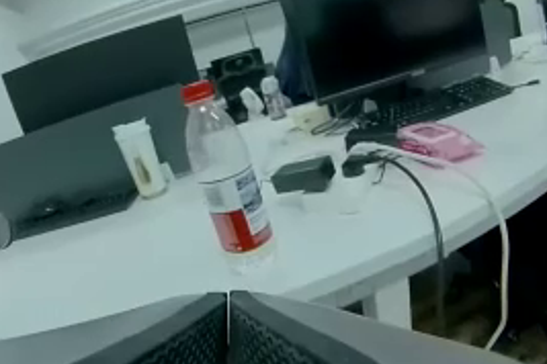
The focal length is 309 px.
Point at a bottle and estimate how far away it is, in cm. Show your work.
Position in the image: (228, 170)
Edges: (192, 85), (254, 254)
Size in the image = √((254 − 192)² + (254 − 85)²) = 180 px
Actual size ≈ 19.7 cm
Depth = focal length × actual size / size in the image = 309 × 19.7 / 180 = 33.8 cm
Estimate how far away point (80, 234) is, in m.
0.64
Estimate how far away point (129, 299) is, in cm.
36.2
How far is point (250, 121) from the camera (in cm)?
141.1
